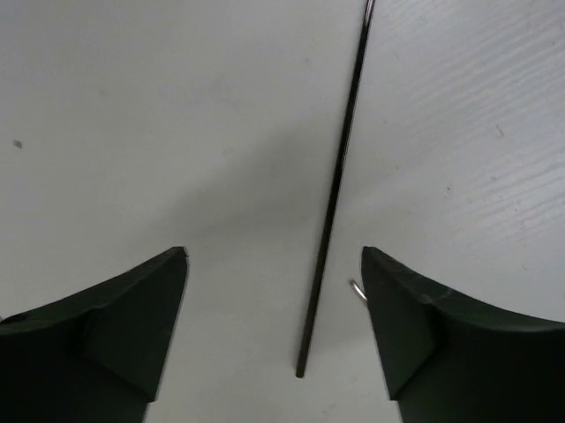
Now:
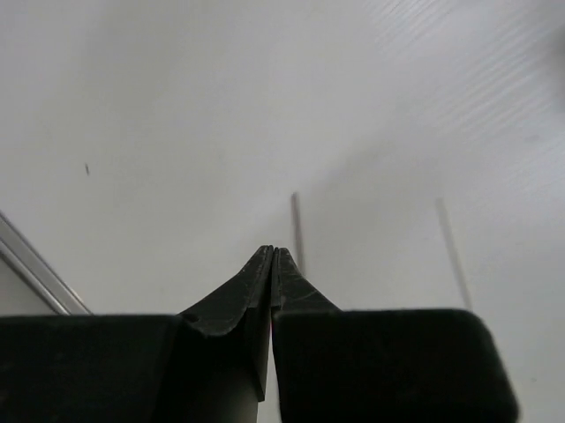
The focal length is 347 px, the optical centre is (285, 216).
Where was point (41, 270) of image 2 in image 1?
out of view
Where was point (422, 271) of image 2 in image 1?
hidden
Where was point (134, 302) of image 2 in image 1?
hidden
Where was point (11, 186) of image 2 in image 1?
out of view
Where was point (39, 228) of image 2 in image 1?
out of view
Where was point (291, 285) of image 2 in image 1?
on the gripper
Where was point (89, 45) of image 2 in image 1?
out of view
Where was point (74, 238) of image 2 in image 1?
out of view
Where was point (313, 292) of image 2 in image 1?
on the gripper
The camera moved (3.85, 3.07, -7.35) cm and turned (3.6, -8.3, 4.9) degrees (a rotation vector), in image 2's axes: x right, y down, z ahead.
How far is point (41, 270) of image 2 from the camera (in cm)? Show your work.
In image 1: out of view, so can't triangulate
Depth by eye ≈ 40.2 cm
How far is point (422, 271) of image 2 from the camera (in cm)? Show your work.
In image 1: hidden, so can't triangulate
Depth by eye ≈ 25.2 cm
